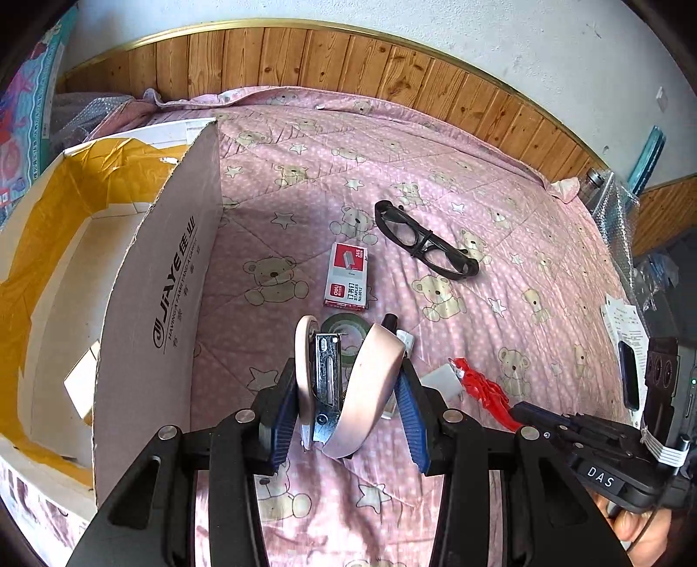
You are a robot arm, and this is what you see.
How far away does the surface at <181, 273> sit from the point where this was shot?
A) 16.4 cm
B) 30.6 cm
A) 16.4 cm

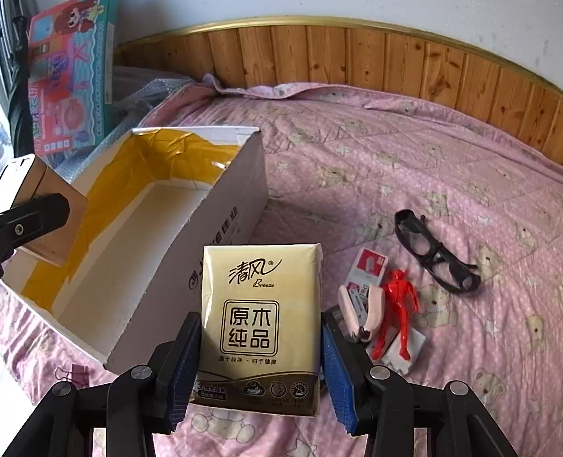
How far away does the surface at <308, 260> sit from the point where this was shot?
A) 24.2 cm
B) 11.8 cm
B) 11.8 cm

